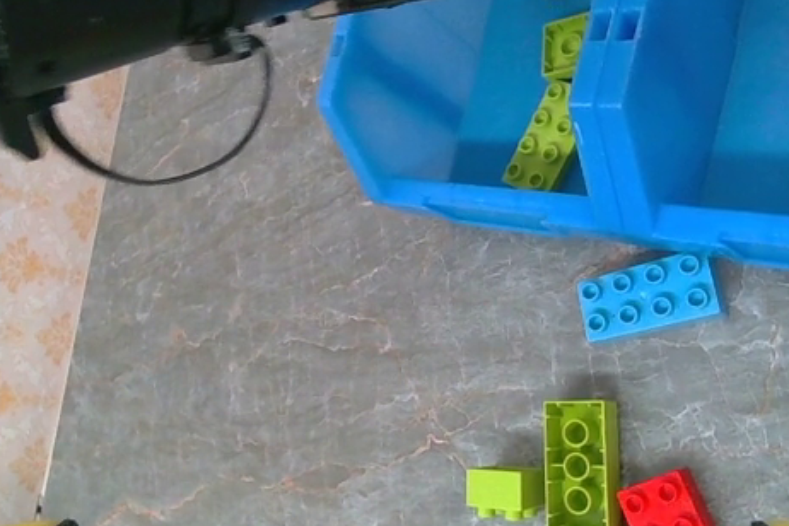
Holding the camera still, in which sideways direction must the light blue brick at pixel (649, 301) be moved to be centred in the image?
left
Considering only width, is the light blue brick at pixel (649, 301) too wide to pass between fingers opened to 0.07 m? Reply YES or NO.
NO
